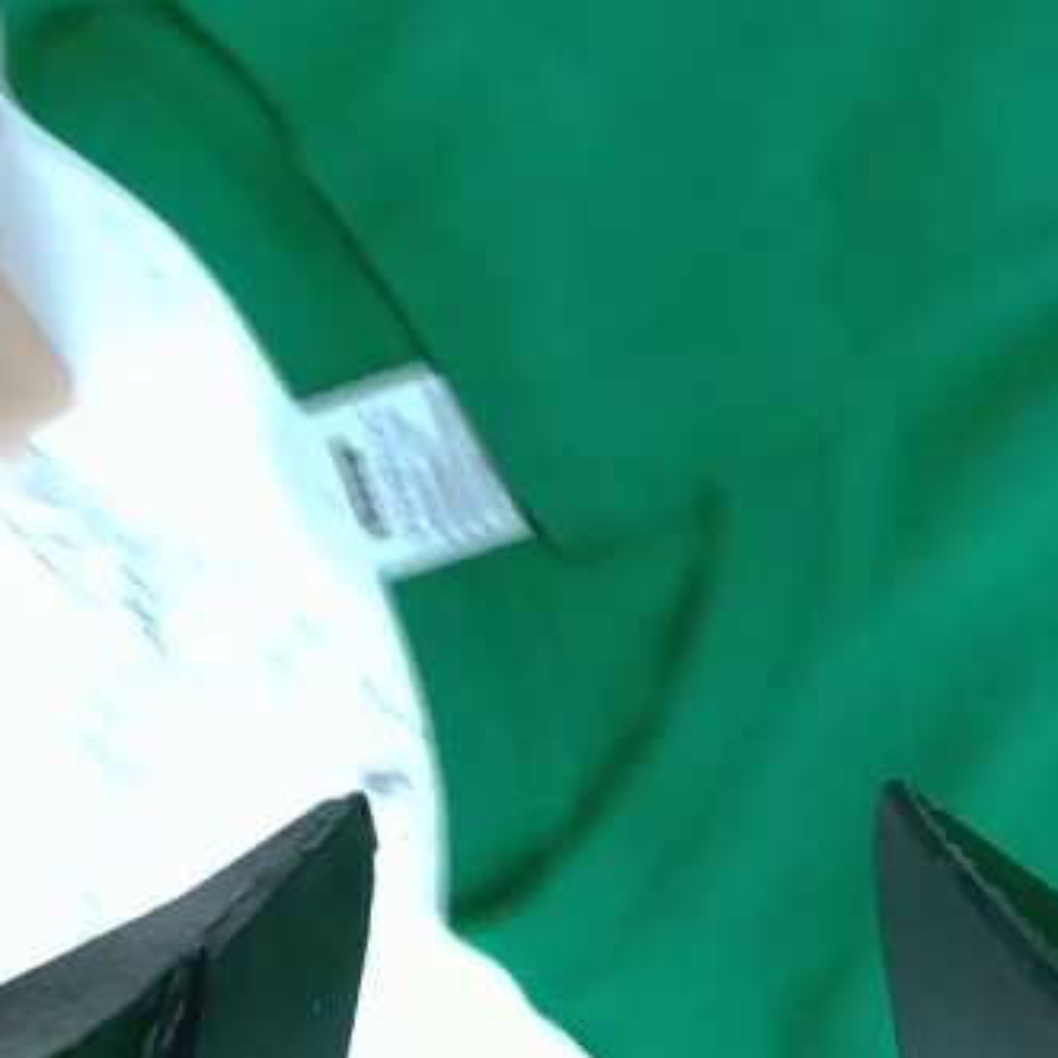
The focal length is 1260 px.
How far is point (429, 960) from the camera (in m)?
0.248
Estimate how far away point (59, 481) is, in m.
0.226
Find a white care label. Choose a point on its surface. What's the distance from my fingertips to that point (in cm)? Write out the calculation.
Where the fingertips would meet: pixel (617, 825), depth ≈ 14.9 cm
White care label: pixel (426, 493), depth ≈ 21.7 cm
Ahead = object depth − fingertip depth = 21.7 − 14.9 = 6.8 cm
Right of the fingertips ≈ -3.4 cm
Down from the fingertips ≈ -4.9 cm
Straight-line distance = √(ahead² + right² + down²) = √(6.8² + (-3.4)² + (-4.9)²) = 9.0 cm
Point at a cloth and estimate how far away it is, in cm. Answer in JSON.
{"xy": [1037, 350], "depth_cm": 20.4}
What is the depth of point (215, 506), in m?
0.226
